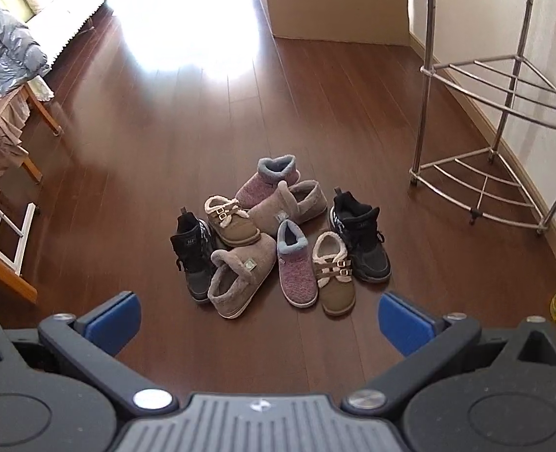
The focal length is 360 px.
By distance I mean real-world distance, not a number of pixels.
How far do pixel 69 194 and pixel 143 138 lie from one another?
43.5 centimetres

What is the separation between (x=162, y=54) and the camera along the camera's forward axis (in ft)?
6.794

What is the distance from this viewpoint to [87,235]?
1296 mm

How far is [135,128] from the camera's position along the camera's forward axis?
1641mm

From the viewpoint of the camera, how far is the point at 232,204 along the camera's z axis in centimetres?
111.9

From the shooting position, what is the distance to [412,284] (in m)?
1.000

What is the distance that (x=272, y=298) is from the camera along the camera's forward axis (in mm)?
1047

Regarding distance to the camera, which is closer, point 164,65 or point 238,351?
point 238,351

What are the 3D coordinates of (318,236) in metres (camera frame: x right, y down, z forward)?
(0.126, 0.032, 1.143)

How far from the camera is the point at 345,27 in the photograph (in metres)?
1.747

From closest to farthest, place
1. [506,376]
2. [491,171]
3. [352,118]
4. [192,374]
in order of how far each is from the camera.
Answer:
[506,376] < [192,374] < [491,171] < [352,118]

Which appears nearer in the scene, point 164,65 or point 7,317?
point 7,317

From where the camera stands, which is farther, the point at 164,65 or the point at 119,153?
the point at 164,65

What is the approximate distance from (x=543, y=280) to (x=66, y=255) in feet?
5.518

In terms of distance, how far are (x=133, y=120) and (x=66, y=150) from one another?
0.400 metres

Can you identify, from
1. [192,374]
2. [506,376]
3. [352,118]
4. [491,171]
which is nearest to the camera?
[506,376]

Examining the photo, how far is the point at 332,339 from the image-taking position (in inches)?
37.37

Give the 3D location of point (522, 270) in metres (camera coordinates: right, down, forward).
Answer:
(0.757, 0.147, 0.948)

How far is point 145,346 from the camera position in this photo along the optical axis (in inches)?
39.77

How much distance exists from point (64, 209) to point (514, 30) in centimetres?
185.3

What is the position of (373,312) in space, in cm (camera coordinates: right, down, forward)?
(26.6, 23.9, 97.4)

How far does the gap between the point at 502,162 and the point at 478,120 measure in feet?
0.699

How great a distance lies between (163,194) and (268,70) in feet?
2.848
